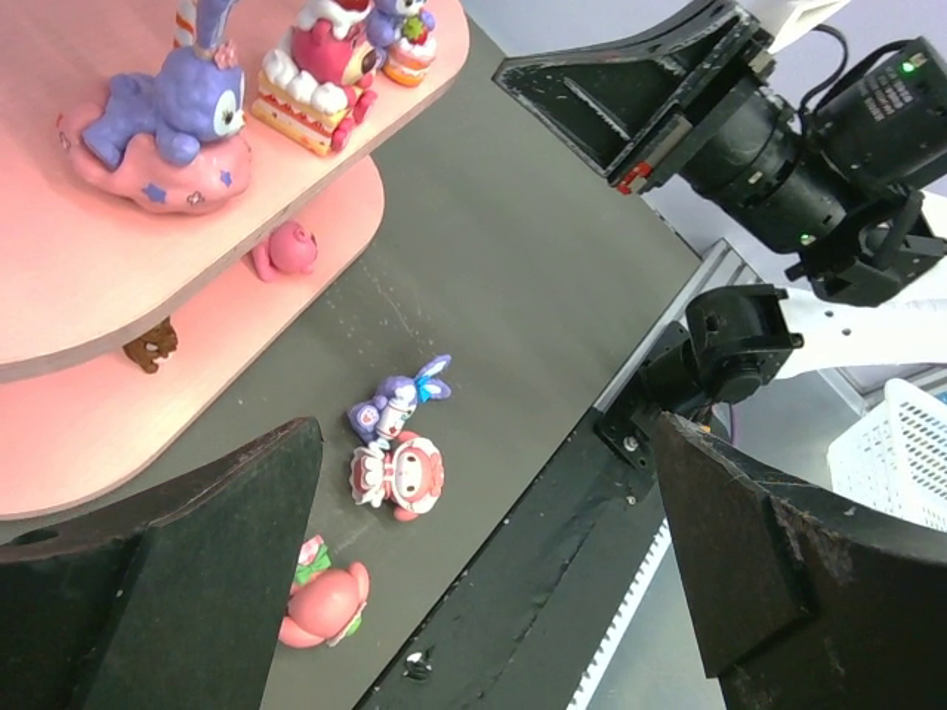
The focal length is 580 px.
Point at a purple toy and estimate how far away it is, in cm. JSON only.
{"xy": [379, 417], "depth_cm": 40.1}
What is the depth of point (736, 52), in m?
0.28
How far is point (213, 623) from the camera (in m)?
0.09
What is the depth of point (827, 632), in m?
0.07
